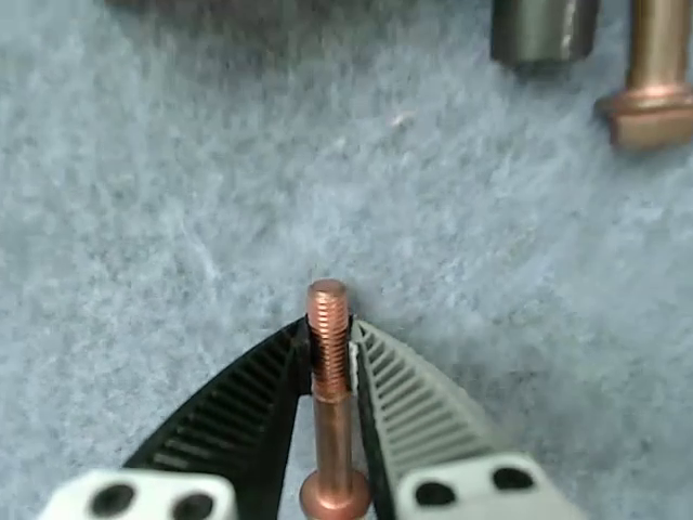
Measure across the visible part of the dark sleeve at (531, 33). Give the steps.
Actual size ≈ 1.8 cm
Edge pixels: (491, 33), (595, 33)
Size in the image = 595 - 491 = 104 px
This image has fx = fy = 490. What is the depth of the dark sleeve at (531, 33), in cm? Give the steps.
Distance from the camera = focal length × actual size / size in the image = 490 × 1.8 / 104 = 8.5 cm
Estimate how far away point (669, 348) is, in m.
0.130
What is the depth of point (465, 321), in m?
0.128
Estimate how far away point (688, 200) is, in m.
0.112
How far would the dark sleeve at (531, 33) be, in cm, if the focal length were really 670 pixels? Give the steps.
Distance from the camera = focal length × actual size / size in the image = 670 × 1.8 / 104 = 11.6 cm
